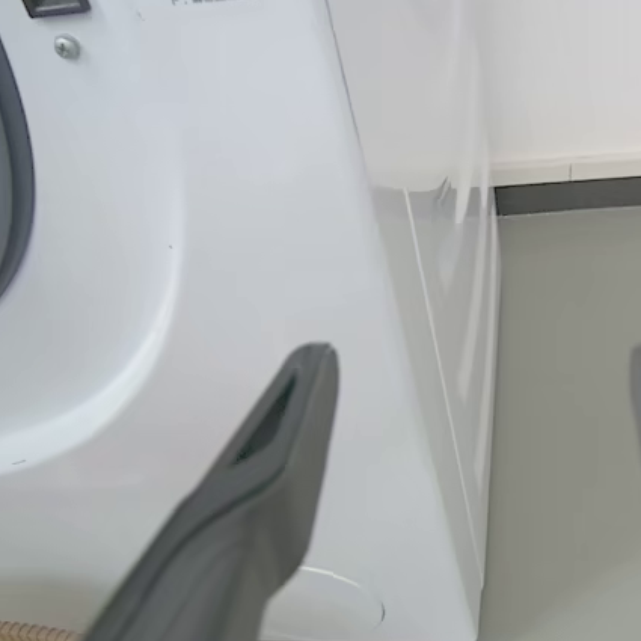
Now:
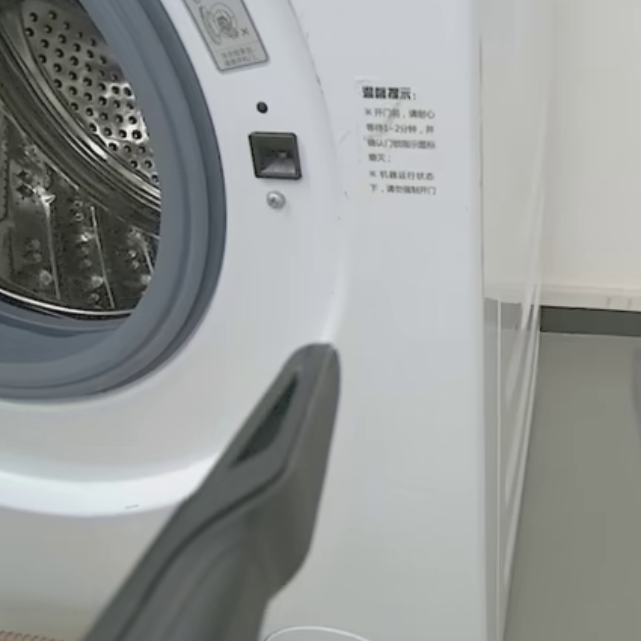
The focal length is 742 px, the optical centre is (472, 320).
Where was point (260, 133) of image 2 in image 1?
out of view
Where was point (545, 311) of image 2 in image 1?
[499, 192]
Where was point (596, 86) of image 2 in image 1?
out of view
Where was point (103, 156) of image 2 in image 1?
out of view
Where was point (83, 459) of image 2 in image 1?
out of view
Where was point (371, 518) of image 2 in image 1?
hidden
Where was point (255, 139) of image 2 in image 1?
out of view
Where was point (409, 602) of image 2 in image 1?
[359, 526]
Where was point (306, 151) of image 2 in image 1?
out of view
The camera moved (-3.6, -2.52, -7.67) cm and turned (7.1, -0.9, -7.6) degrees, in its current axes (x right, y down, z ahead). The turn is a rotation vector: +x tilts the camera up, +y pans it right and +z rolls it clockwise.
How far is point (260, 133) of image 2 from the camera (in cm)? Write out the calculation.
Same point in image 1: out of view, so can't triangulate
Depth ≈ 34.0 cm
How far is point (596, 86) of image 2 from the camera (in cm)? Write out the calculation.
Same point in image 1: out of view, so can't triangulate
Depth ≈ 88.5 cm
